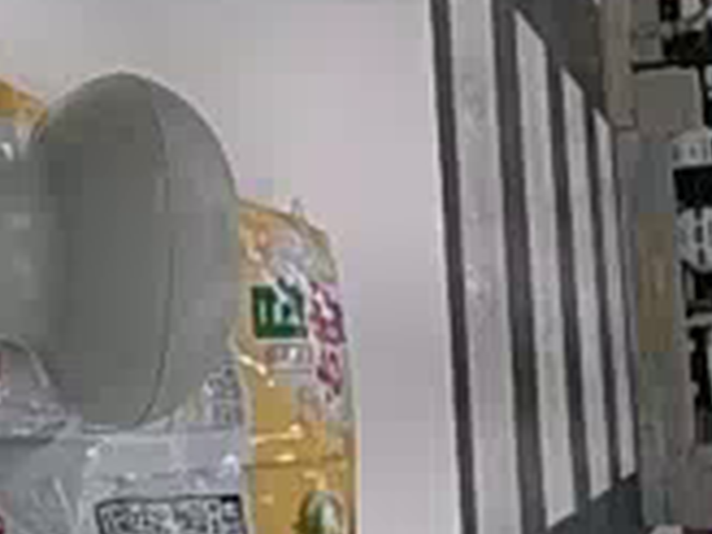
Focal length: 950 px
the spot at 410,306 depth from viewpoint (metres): 0.610
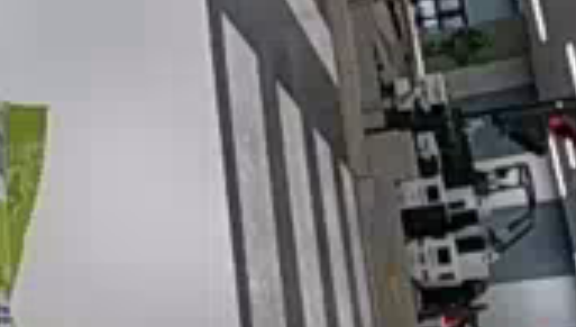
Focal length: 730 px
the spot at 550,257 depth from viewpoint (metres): 14.563
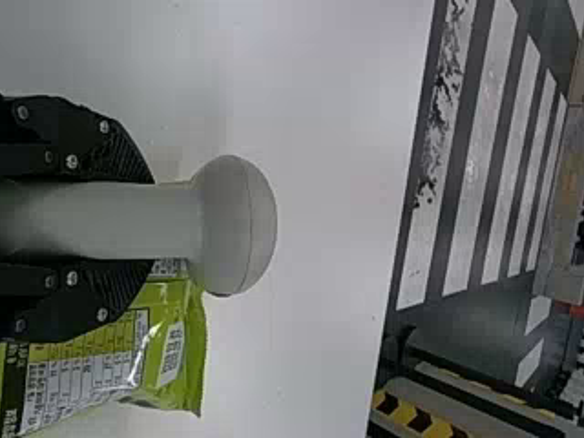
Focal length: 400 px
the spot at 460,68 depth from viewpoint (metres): 2.520
